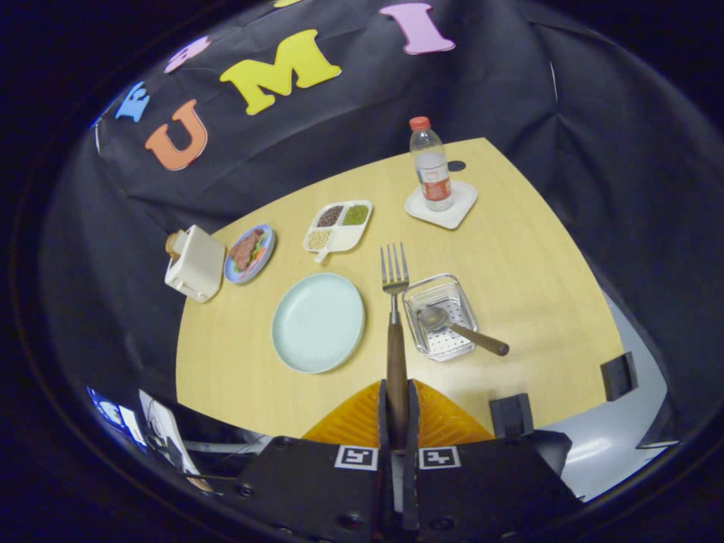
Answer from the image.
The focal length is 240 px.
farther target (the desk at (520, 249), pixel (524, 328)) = desk at (520, 249)
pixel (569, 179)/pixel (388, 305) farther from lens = pixel (569, 179)
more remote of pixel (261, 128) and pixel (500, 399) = pixel (261, 128)
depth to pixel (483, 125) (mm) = 639
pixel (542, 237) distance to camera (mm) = 343
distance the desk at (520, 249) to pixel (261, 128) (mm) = 897
